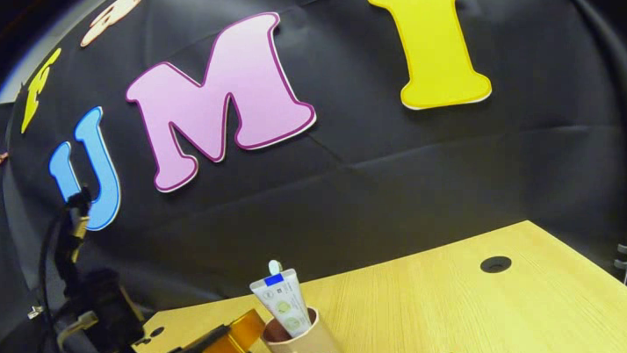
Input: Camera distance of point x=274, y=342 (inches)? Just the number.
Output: 9.5
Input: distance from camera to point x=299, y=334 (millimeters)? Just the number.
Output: 250
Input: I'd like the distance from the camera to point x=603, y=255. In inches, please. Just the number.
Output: 15.4
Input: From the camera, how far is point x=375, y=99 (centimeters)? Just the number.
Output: 47.3
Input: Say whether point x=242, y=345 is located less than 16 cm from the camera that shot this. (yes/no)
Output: no
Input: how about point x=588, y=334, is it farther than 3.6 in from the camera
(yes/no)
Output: yes
